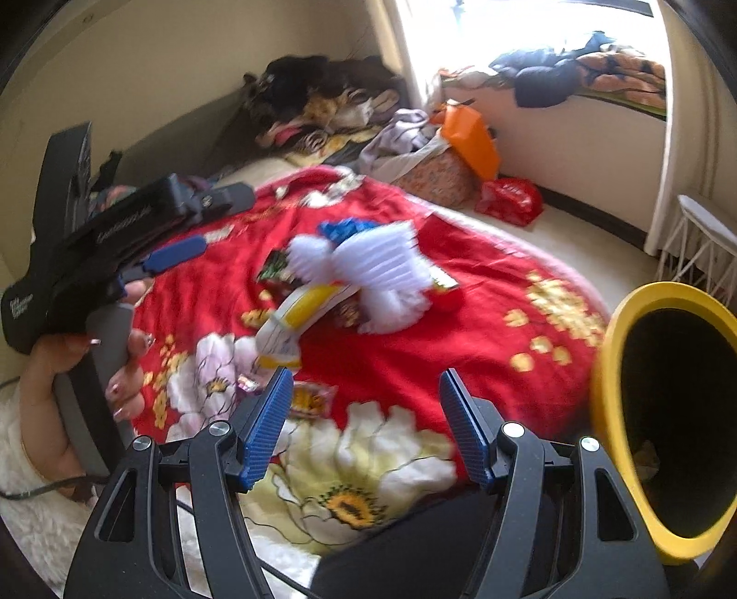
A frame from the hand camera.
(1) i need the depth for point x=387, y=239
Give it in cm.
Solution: 19.6 centimetres
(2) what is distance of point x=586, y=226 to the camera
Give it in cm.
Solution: 105.9 centimetres
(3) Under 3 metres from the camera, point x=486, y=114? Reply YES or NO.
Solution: YES
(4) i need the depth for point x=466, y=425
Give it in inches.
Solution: 3.4 inches
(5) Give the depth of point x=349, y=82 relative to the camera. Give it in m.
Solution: 1.341 metres
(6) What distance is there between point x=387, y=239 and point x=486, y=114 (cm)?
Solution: 159.6 centimetres
